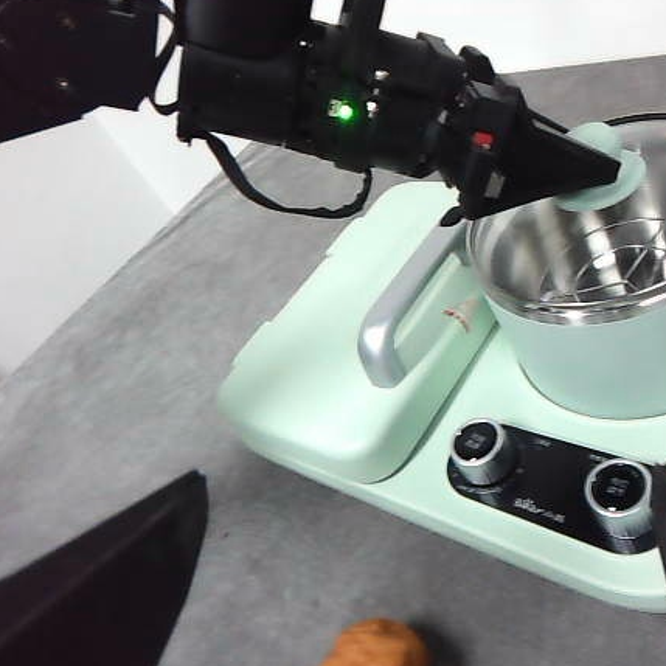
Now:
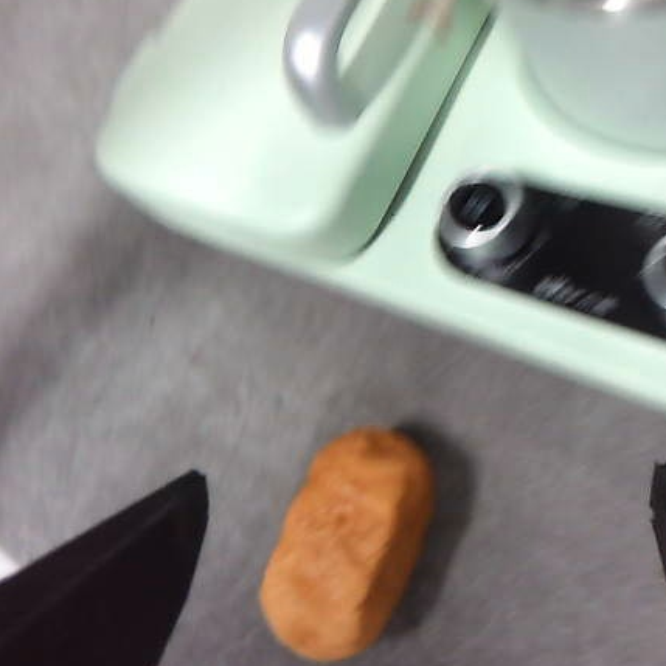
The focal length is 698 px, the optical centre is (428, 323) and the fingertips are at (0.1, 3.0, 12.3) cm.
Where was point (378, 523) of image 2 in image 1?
out of view
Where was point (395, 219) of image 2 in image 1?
[418, 454]
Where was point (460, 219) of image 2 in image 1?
[461, 454]
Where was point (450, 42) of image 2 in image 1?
[469, 336]
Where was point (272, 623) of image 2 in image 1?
out of view
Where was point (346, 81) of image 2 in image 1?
[398, 353]
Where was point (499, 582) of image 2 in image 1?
out of view
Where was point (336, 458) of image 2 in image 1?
[354, 636]
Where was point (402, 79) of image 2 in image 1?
[434, 357]
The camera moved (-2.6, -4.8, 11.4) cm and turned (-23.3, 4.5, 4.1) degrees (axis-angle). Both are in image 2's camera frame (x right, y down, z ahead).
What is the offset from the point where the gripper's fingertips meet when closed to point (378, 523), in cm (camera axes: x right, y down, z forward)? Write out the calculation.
Match in image 1: out of view, so can't triangulate
Estimated depth ≈ 27.2 cm
Right of the camera = (x − centre x) × depth ÷ focal length = (378 − 428) × 27.2 ÷ 698 = -1.9 cm
Down from the camera = (y − centre y) × depth ÷ focal length = (523 − 323) × 27.2 ÷ 698 = 7.8 cm
From the fingertips = (right, down, depth) − fingertips = (-1.9, 7.8, 27.2) − (0.1, 3.0, 12.3) = (-2.0, 4.8, 14.9) cm
Between the fingers? no
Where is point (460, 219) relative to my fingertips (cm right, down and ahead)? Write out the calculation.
Match in image 1: (461, 454)
Lens distortion: small
Corrected for the turn = (461, 454) rotated by (23.3, -4.5, -4.1) degrees = (404, 165)
Disparity in x = 404 − 460 = -56 px
Pixels from centre = 404 − 428 = -24 px
Depth = (focal length × move right − pixels from centre × move ahead) ÷ disparity = (698 × (-2.6) − (-24) × 11.4) ÷ (-56) = (-1814.8 − (-273.6)) ÷ (-56) = -1541.2 ÷ (-56) = 27.5 cm
Right of the camera = (x − centre x) × depth ÷ focal length = (460 − 428) × 27.5 ÷ 698 = 1.3 cm
Down from the camera = (y − centre y) × depth ÷ focal length = (219 − 323) × 27.5 ÷ 698 = -4.1 cm
From the fingertips = (right, down, depth) − fingertips = (1.3, -4.1, 27.5) − (0.1, 3.0, 12.3) = (1.2, -7.1, 15.2) cm
Between the fingers? no
